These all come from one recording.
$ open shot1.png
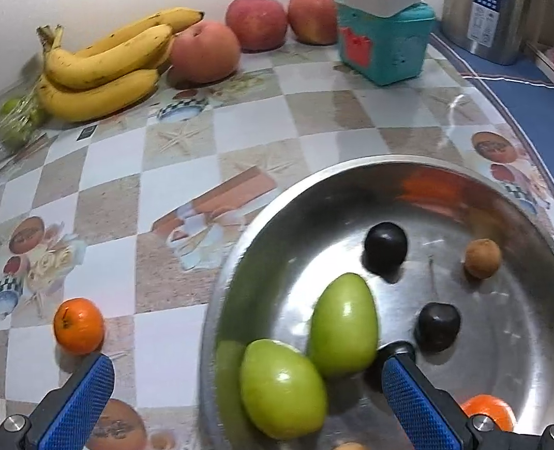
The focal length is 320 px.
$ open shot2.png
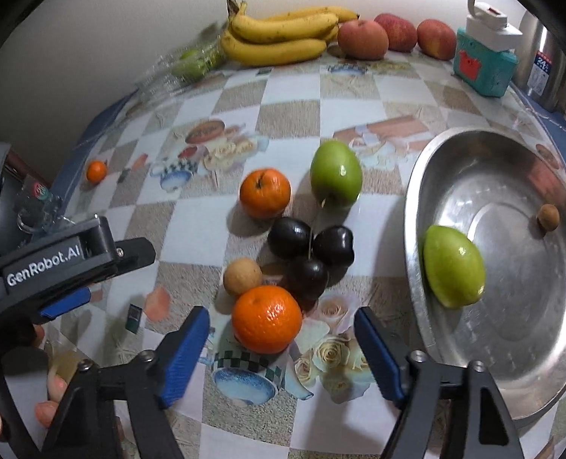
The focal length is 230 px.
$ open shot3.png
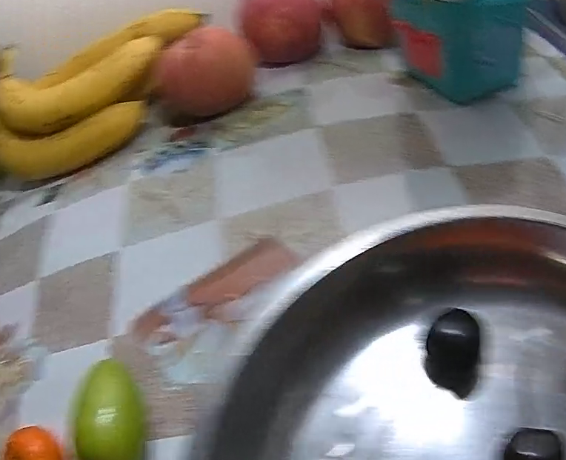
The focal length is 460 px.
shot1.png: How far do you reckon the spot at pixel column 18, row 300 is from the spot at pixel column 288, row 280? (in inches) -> 9.0
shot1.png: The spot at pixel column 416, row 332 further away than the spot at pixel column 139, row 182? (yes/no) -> No.
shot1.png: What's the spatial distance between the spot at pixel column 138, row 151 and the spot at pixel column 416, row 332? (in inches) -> 10.3
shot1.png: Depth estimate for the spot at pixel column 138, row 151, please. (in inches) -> 10.4
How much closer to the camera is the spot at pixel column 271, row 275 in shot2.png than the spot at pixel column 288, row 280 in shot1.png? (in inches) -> 1.2
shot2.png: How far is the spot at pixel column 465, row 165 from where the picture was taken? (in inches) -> 5.7
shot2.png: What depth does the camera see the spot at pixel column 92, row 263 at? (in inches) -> 2.6
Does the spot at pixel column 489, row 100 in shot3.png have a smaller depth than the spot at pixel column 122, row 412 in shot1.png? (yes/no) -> No.
